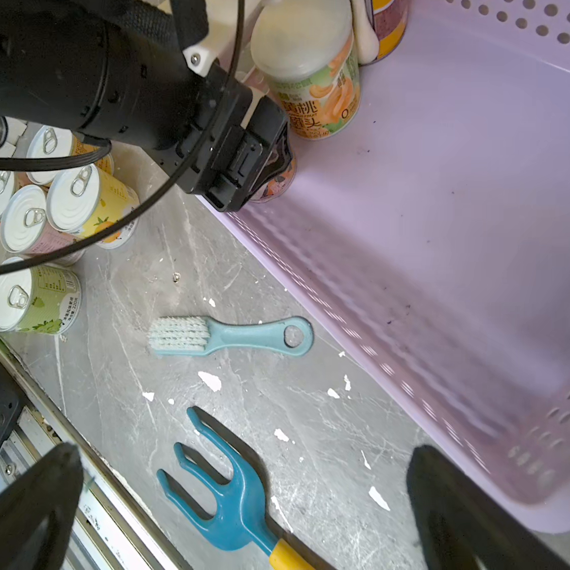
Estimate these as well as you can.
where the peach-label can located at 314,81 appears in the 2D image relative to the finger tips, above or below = above
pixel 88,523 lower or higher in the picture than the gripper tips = lower
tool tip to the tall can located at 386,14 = 32 cm
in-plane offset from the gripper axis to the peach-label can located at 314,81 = right: 6 cm, then up: 9 cm
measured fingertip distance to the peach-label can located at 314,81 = 25 cm
